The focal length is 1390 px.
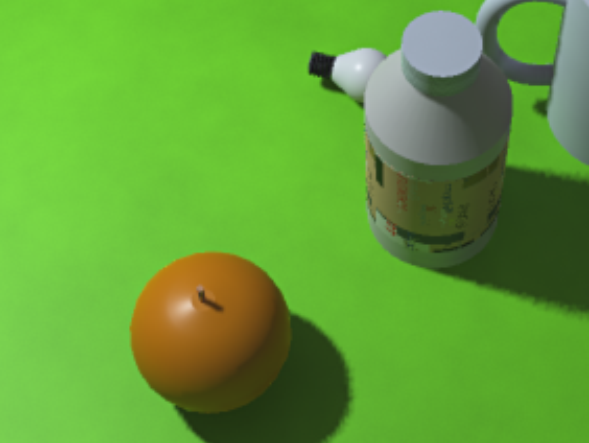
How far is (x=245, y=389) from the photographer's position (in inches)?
21.45

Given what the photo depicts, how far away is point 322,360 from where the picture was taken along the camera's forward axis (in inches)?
23.11

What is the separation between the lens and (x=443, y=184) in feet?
1.772

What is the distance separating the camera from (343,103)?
648mm

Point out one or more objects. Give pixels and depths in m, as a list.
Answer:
- bulb (347, 70): 0.630 m

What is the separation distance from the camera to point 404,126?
524 mm

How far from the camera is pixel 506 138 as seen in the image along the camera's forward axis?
1.777ft
